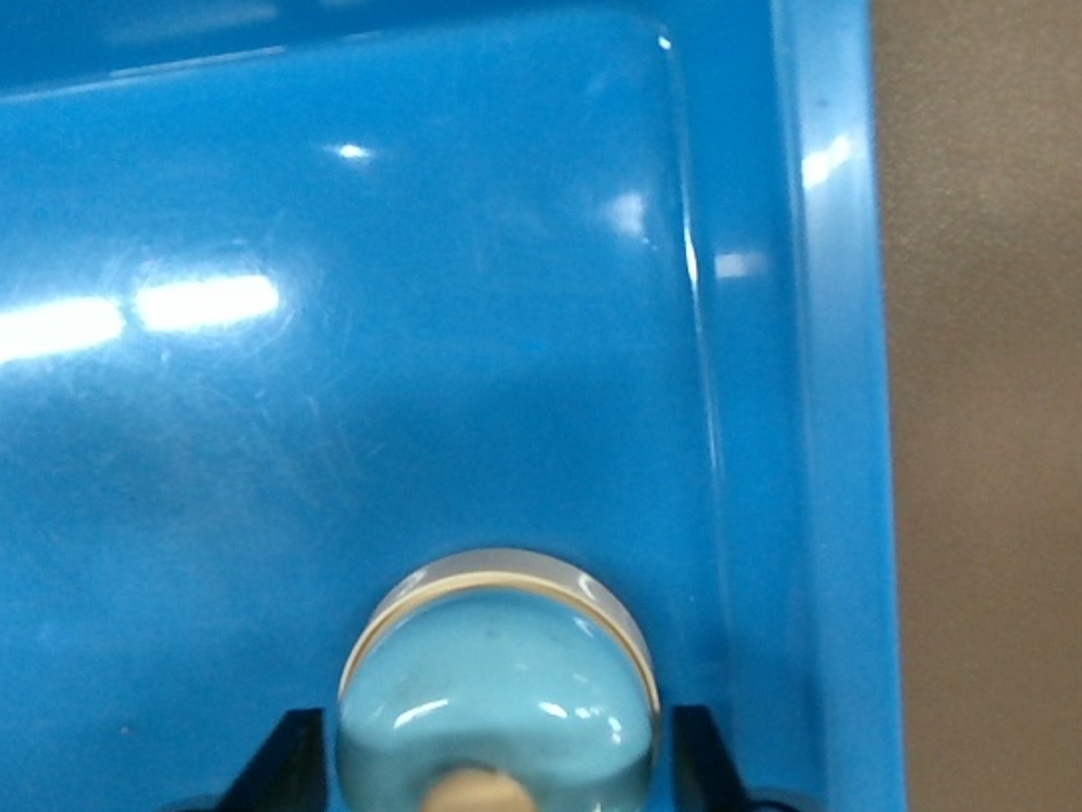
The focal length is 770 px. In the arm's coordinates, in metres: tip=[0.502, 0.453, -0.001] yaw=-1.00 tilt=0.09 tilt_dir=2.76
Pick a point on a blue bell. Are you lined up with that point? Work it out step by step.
Blue bell: at (498, 723)
Going straight down, the gripper lands at: (496, 735)
Offset right in the image ~ 0.005 m
Offset up in the image ~ 0.021 m
Image right, in the arm's axes = (cos(yaw), sin(yaw)) = (cos(-1.00), sin(-1.00)) = (0.540, -0.841)
Image up, in the arm's axes = (-sin(yaw), cos(yaw)) = (0.841, 0.540)
Move = offset right * image right + offset up * image up = 0.005 * (0.540, -0.841) + 0.021 * (0.841, 0.540) = (0.020, 0.007) m
Target = tip + move = (0.502, 0.453) + (0.020, 0.007) = (0.522, 0.460) m
Distance to move = sqrt(0.020**2 + 0.007**2) = 0.021 m
Lined up (within 0.02 m)? 0.021 >= 0.02, so no
